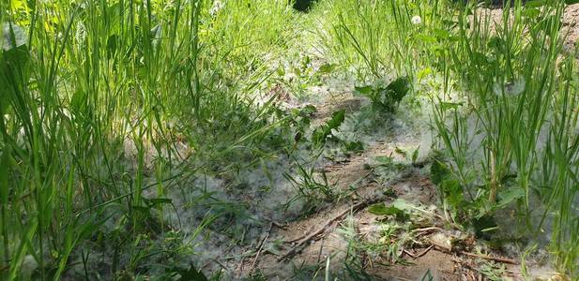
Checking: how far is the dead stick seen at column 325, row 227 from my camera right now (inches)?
The depth is 62 in.
